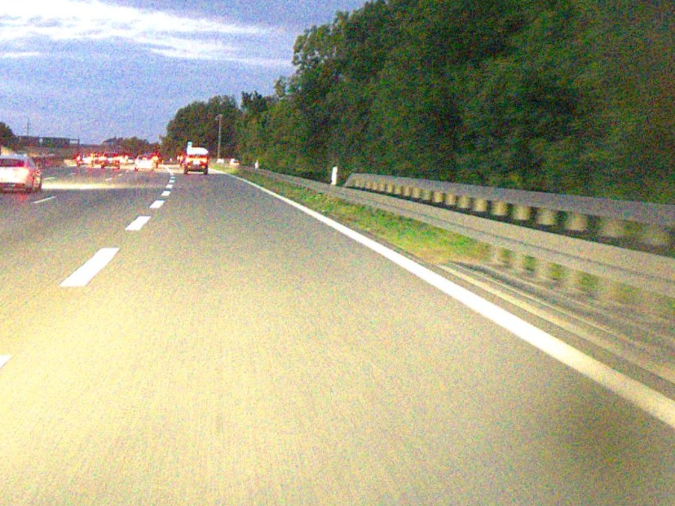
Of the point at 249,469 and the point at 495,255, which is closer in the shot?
the point at 249,469

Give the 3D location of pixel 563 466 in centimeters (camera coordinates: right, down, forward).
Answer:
(114, 102, 683)

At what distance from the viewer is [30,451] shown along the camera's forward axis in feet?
22.6

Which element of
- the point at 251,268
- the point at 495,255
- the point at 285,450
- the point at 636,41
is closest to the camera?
the point at 285,450

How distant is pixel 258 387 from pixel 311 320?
3794 millimetres

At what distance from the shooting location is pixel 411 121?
36526mm

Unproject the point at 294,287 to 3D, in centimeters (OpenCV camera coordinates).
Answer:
(-51, 39, 1583)

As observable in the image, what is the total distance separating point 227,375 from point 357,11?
2112 inches

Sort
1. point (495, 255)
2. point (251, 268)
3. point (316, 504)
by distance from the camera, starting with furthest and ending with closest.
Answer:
point (495, 255)
point (251, 268)
point (316, 504)

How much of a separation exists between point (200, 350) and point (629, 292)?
5.74 m

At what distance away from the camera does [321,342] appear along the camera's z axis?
11.1 meters

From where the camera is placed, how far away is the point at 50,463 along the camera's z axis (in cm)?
667

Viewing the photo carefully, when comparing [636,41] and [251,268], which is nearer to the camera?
[251,268]

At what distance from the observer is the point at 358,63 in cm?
5701

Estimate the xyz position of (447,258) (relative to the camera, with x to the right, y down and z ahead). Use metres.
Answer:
(1.64, 0.07, 19.94)

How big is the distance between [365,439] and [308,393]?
145 centimetres

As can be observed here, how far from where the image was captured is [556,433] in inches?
300

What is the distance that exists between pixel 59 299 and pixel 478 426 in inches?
292

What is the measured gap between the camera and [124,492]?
6079mm

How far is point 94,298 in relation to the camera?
14.4 metres

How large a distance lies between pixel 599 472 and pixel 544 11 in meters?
30.0

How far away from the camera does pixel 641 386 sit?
9.26m

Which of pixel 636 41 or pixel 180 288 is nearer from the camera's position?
pixel 180 288
